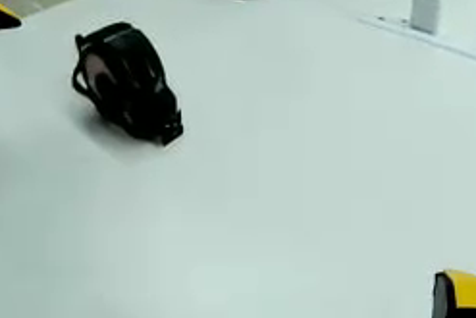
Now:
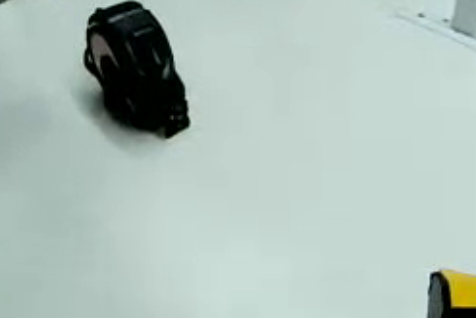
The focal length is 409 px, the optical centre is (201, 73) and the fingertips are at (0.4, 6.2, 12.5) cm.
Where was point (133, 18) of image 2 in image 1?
[125, 37]
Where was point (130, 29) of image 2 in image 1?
[124, 47]
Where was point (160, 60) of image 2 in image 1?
[154, 74]
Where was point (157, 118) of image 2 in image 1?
[153, 128]
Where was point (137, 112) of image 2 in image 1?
[134, 124]
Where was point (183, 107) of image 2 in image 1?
[177, 116]
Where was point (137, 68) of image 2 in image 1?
[133, 82]
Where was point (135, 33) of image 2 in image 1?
[130, 50]
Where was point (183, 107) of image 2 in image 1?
[177, 116]
